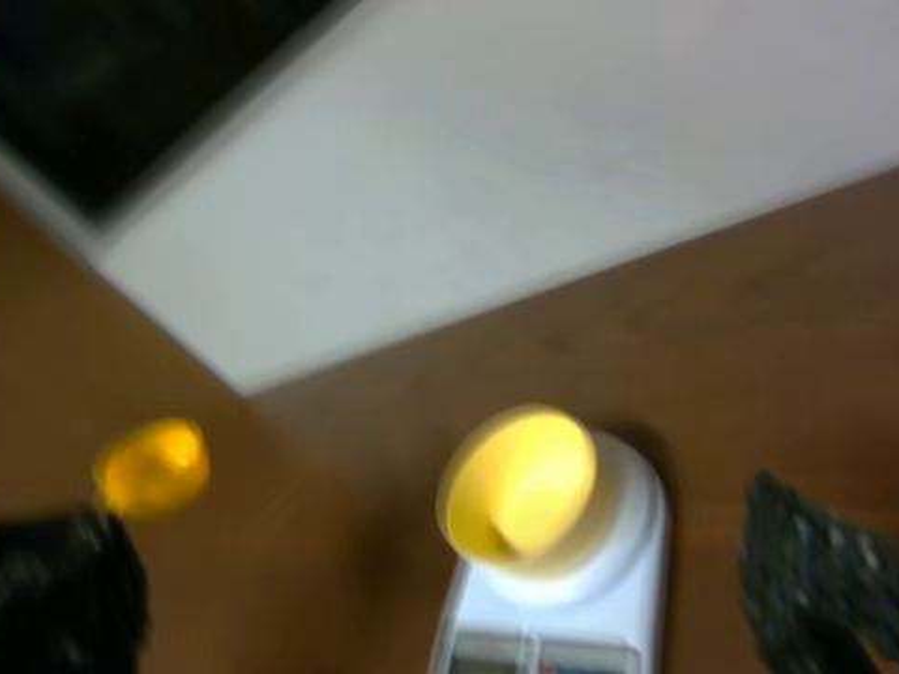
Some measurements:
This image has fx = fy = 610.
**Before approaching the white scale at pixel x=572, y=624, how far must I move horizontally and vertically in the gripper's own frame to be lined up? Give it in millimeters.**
To center the white scale at pixel x=572, y=624 on the tool axis, the gripper moves 96 mm to the right and 256 mm down.

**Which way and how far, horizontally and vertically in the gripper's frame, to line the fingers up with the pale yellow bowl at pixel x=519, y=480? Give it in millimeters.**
The in-plane displacement from the gripper axis to the pale yellow bowl at pixel x=519, y=480 amounts to 74 mm to the right and 221 mm down.

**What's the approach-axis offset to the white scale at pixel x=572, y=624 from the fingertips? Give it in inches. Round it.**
Ignoring sideways offset, the white scale at pixel x=572, y=624 is ahead of the fingertips along the tool axis by 8 in.

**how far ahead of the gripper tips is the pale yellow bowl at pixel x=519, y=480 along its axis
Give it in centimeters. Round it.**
Moving straight along its axis, the tool tip reaches the level of the pale yellow bowl at pixel x=519, y=480 after 30 cm.

